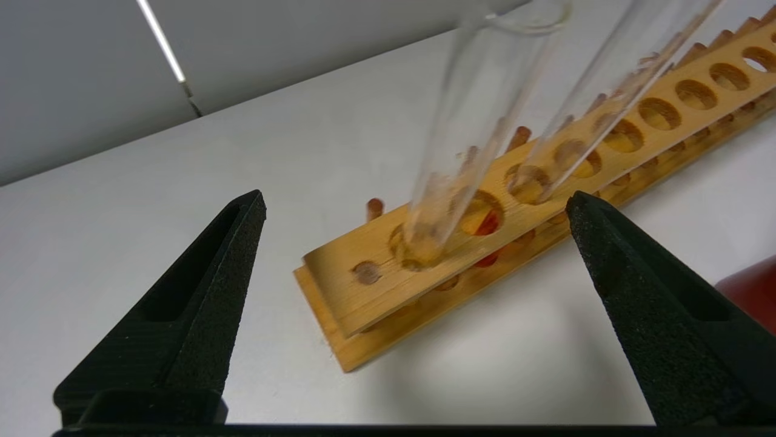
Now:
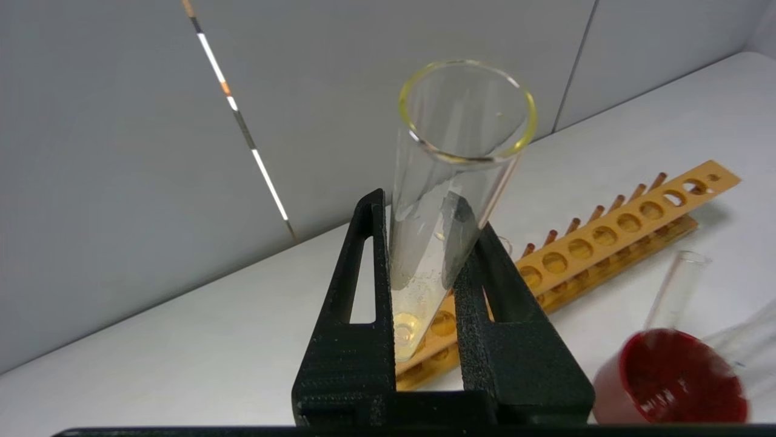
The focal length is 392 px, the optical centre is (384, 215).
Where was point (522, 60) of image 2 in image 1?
out of view
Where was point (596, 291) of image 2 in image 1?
[660, 188]
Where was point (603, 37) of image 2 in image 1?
out of view
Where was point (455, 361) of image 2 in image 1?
[467, 293]
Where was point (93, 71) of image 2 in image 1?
out of view
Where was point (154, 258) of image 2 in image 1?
out of view
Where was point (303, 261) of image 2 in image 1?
[202, 146]
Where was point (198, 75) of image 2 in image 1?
out of view
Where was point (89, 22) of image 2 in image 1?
out of view
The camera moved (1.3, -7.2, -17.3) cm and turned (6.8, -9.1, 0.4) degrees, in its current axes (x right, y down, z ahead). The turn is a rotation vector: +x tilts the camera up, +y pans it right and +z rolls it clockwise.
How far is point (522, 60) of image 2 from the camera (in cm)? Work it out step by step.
Same point in image 1: out of view, so can't triangulate
Estimated depth ≈ 45.6 cm
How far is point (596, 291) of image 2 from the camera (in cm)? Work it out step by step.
Same point in image 1: (660, 188)
Lens distortion: small
With the camera's turn undone = (660, 188) rotated by (-6.8, 9.1, -0.4) degrees = (765, 232)
Disparity in x = 765 - 596 = 169 px
Pixels from centre = 765 - 384 = 381 px
Depth = (focal length · move right - pixels from centre · move ahead) / disparity = (392 · 1.3 - 381 · (-17.3)) / 169 = (509.6 - (-6591.3)) / 169 = 7100.9 / 169 = 42.0 cm
